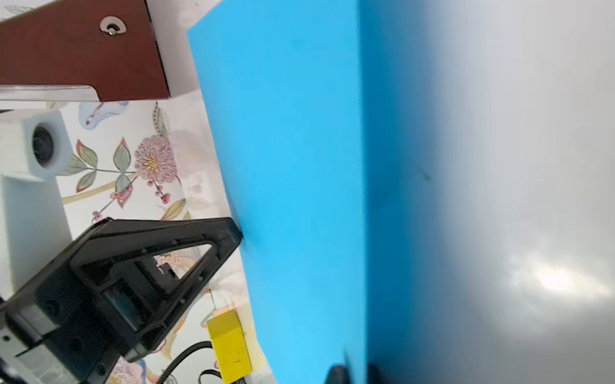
Between pixel 505,148 and pixel 135,372, what's closest to the camera? pixel 505,148
Between pixel 225,342 and pixel 328,378, what's closest to the camera? pixel 328,378
Between pixel 482,303 and pixel 89,273, what's closest to the camera? pixel 482,303
what is distance between pixel 505,148 and pixel 225,342
[millimeters] around 381 mm
